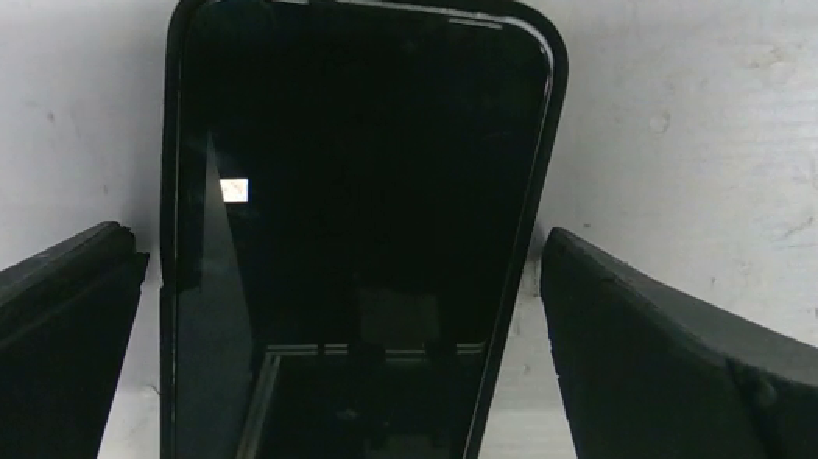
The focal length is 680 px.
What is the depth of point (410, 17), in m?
0.122
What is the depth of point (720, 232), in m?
0.150
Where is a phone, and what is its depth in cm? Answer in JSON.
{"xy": [363, 92], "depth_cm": 12.8}
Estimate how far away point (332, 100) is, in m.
0.129
